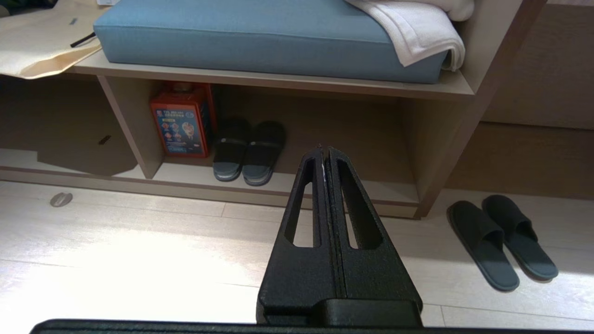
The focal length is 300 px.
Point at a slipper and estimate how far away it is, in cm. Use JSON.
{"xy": [477, 230], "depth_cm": 82.4}
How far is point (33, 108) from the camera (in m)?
1.090
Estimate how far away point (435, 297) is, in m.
0.741
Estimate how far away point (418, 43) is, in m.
0.562
